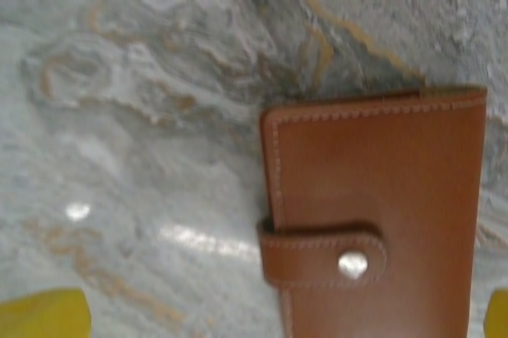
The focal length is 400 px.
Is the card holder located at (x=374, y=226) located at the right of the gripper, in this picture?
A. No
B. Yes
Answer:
B
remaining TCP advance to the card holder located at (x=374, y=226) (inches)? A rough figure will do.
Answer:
2 inches
